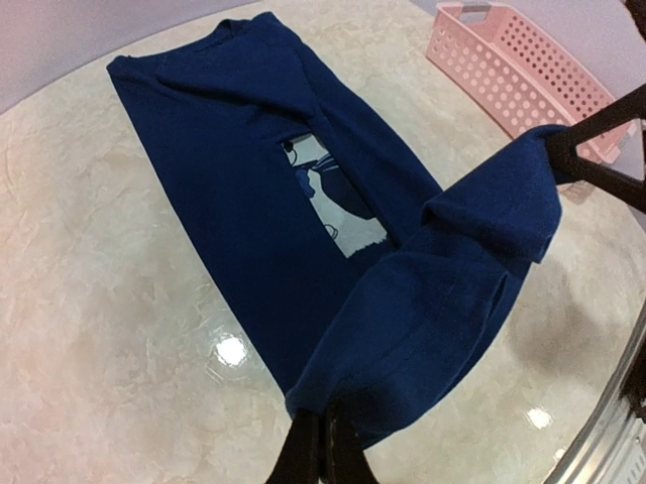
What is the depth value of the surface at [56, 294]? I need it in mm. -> The depth is 235 millimetres.
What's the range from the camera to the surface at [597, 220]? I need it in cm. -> Roughly 34.9 centimetres.
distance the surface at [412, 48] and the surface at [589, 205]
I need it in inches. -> They're about 13.1 inches apart.
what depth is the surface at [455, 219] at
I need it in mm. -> Estimated at 141 millimetres.
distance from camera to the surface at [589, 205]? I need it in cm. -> Estimated at 35.8 centimetres.
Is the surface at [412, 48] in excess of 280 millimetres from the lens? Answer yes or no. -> Yes.
